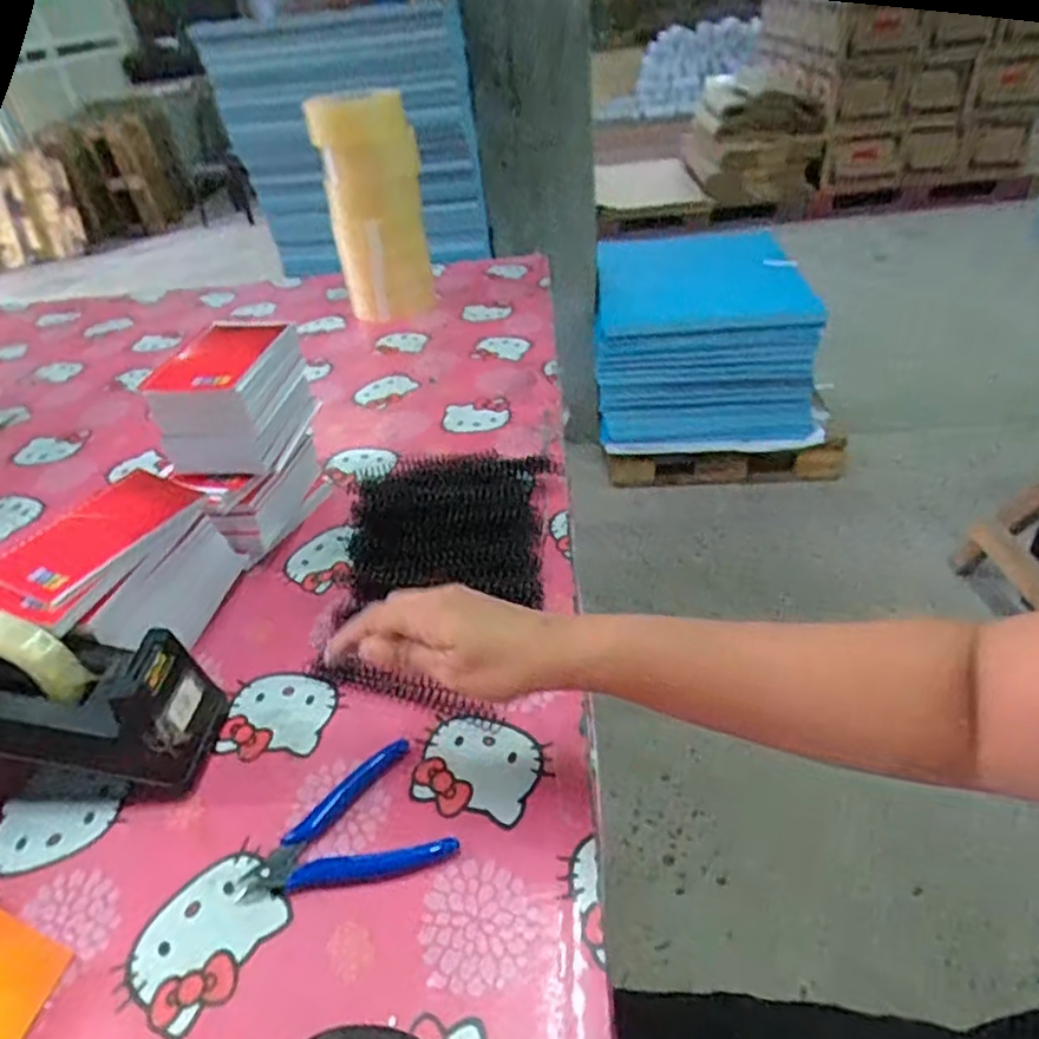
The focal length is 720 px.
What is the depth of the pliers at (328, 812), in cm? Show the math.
Opposite edges: (240, 898), (406, 741)
Real size across the view ≈ 13.6 cm
Size in the image = sqrt((406 - 240)^2 + (898 - 741)^2) = 228 px
Distance = focal length * real size / size in the image = 720 * 13.6 / 228 = 42.9 cm
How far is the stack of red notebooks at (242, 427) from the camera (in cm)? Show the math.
Opposite edges: (251, 321), (252, 563)
Real size across the view ≈ 21.8 cm
Size in the image = sqrt((252 - 251)^2 + (563 - 321)^2) = 242 px
Distance = focal length * real size / size in the image = 720 * 21.8 / 242 = 64.9 cm
